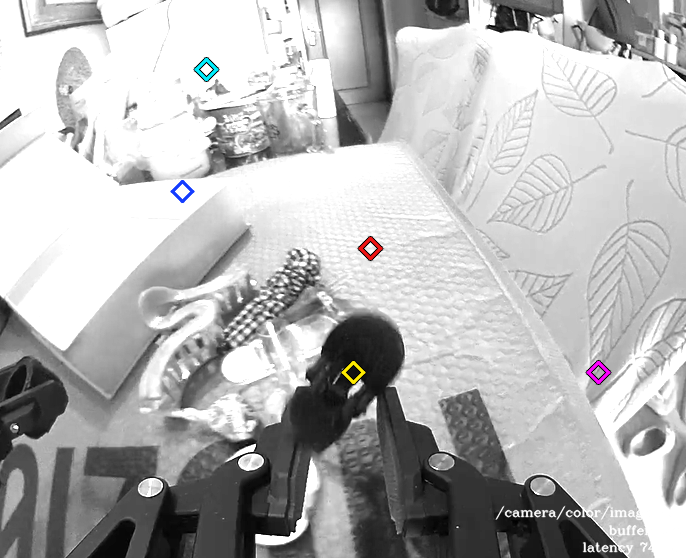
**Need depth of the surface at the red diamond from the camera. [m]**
0.284 m

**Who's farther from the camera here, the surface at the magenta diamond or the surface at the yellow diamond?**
the surface at the magenta diamond

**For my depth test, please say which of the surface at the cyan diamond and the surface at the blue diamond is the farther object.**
the surface at the cyan diamond

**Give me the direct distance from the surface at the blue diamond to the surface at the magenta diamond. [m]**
0.482 m

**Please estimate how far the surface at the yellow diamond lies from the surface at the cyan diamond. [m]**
0.887 m

